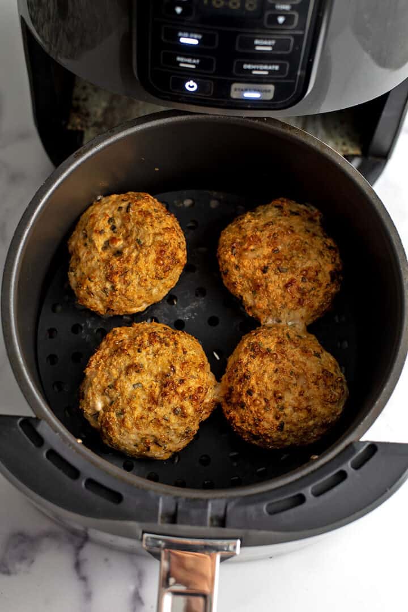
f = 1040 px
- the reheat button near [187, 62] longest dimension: 3 centimeters.
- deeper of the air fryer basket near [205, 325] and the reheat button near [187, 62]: The air fryer basket.
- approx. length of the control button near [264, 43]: 3 centimeters.
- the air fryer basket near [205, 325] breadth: 22 centimeters.
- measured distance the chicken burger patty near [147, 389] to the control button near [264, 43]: 22 centimeters.
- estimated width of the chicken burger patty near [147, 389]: 8 centimeters.
